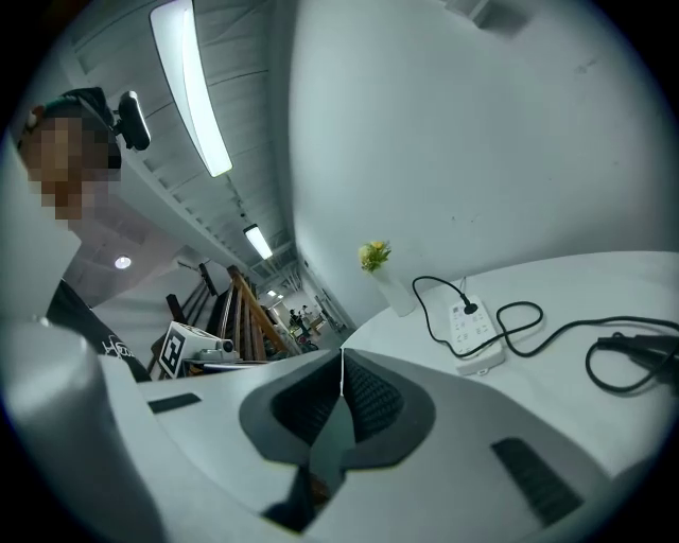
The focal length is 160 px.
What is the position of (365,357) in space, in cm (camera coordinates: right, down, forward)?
(1.6, 5.5, 9.4)

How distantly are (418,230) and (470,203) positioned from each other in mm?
258

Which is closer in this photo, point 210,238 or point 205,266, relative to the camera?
point 210,238

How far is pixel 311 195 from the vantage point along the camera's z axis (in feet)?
4.313

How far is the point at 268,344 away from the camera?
7.863 feet

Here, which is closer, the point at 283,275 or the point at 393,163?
the point at 393,163

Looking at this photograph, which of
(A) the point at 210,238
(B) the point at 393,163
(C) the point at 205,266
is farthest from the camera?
(C) the point at 205,266

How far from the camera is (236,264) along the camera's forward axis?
2630 millimetres

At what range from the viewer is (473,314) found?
30.0 centimetres

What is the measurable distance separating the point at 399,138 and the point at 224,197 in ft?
6.395

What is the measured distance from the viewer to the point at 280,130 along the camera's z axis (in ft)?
3.430

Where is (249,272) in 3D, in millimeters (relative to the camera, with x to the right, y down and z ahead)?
(-2052, -1, 3311)

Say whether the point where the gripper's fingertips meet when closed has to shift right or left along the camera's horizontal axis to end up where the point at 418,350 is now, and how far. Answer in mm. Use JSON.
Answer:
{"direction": "right", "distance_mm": 217}

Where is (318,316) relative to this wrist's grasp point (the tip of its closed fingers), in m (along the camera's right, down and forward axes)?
(-0.587, 1.138, 4.051)

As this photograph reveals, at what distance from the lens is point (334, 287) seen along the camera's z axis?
2.578 m

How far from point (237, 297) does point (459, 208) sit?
8.520 feet

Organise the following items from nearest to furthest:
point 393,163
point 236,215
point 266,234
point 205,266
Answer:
1. point 393,163
2. point 236,215
3. point 266,234
4. point 205,266

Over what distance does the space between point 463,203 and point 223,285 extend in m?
5.239

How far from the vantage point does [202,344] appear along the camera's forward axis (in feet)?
0.547

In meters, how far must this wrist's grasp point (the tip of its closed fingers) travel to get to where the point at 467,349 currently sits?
0.290

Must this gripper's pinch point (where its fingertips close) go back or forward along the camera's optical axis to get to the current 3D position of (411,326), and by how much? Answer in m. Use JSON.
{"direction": "forward", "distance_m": 0.418}

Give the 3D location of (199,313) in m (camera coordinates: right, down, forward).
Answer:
(-3.145, 0.922, 2.822)

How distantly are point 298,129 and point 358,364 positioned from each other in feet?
4.344

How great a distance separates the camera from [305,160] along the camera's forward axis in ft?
3.439

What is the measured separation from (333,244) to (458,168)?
1.245 metres

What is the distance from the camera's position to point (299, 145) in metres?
0.981

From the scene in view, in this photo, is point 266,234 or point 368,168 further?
point 266,234
